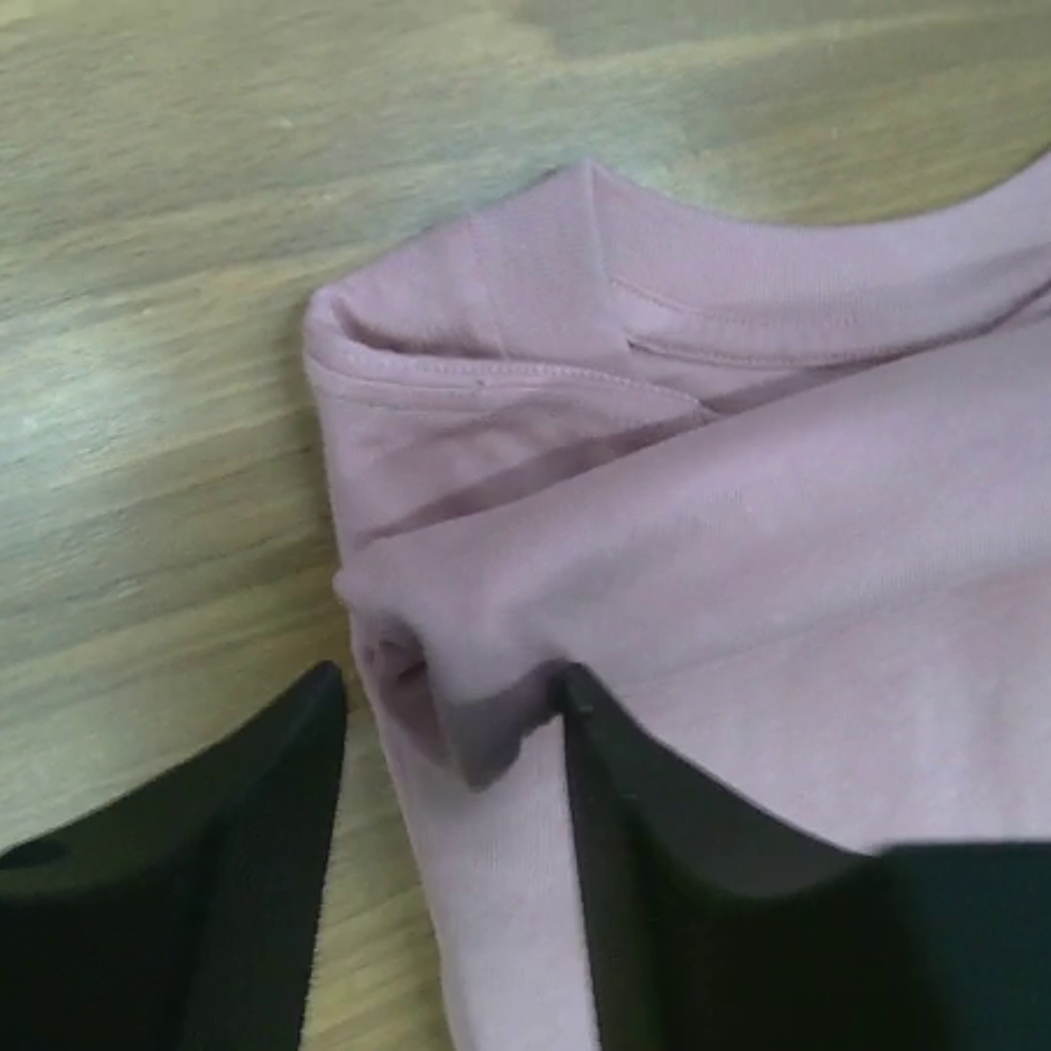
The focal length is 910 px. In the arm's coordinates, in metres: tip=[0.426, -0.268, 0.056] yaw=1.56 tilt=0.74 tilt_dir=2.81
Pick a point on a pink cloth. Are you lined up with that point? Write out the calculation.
Pink cloth: pixel (861, 494)
Where the gripper would land if lowered straight down: (448, 683)
Error right in the picture ≈ 0.082 m
Error up in the picture ≈ 0.028 m
Picture right, in the arm's axes = (cos(yaw), sin(yaw)) = (cos(1.56), sin(1.56)) = (0.011, 1.000)
Picture up, in the arm's axes = (-sin(yaw), cos(yaw)) = (-1.000, 0.011)
Move = error right × picture right + error up × picture up = 0.082 × (0.011, 1.000) + 0.028 × (-1.000, 0.011) = (-0.027, 0.082) m
Goal = tip + move = (0.426, -0.268) + (-0.027, 0.082) = (0.399, -0.186) m
Length of the move = √((-0.027)² + 0.082²) = 0.086 m
Lined up (within 0.02 m)? 0.086 ≥ 0.02, so no
